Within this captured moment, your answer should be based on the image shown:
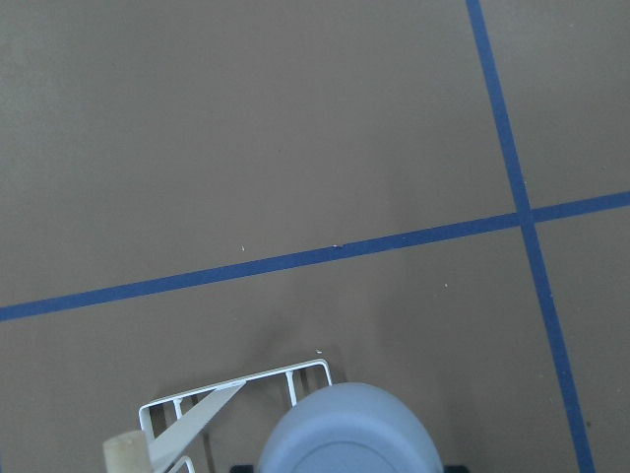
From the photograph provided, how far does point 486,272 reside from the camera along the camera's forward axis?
0.321 meters

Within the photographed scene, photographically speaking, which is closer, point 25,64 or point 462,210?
point 462,210

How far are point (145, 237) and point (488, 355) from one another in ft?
0.848

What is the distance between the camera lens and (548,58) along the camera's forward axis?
0.337 meters

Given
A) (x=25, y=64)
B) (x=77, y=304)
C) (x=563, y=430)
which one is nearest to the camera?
(x=563, y=430)

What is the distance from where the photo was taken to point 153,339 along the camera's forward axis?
0.327 m

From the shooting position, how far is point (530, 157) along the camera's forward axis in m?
0.329

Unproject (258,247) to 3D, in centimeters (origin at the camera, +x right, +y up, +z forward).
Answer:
(-4.1, -0.7, 33.1)

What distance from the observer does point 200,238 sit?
1.096 feet

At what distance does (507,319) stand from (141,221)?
0.272 meters

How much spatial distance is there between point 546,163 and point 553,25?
10.7 centimetres

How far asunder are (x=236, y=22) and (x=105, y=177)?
0.510ft

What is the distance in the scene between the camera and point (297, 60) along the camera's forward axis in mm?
347

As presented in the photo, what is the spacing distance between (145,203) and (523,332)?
0.937 ft

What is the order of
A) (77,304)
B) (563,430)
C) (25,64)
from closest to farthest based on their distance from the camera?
1. (563,430)
2. (77,304)
3. (25,64)

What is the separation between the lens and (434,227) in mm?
327

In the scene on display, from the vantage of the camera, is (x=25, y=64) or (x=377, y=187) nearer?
(x=377, y=187)

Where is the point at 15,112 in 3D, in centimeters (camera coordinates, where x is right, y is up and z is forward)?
(-23.3, 9.7, 35.3)

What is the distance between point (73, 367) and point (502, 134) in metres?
0.353

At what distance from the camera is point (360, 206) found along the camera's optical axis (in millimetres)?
331

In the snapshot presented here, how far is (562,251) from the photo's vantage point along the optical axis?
32.1 centimetres

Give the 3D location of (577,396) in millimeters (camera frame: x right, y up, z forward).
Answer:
(178, -107, 309)
